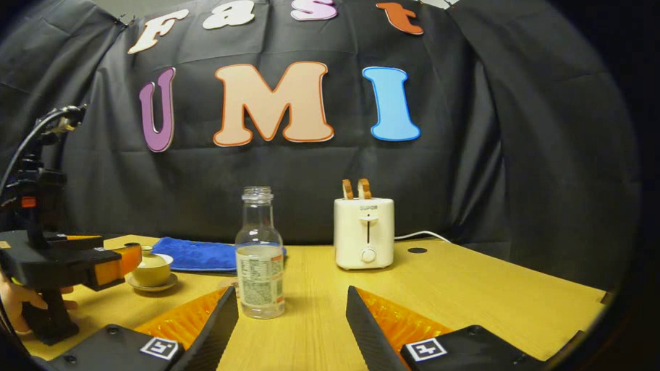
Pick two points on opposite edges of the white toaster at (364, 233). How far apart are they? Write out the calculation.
Actual size ≈ 12.1 cm
Edges: (333, 233), (393, 233)
Size in the image = 393 − 333 = 60 px
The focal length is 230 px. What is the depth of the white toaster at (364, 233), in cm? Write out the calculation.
Depth = focal length × actual size / size in the image = 230 × 12.1 / 60 = 46.4 cm
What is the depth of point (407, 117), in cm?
60.9
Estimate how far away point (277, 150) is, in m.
0.661
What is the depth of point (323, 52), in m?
0.647
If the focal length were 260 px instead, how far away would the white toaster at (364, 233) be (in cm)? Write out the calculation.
Depth = focal length × actual size / size in the image = 260 × 12.1 / 60 = 52.4 cm
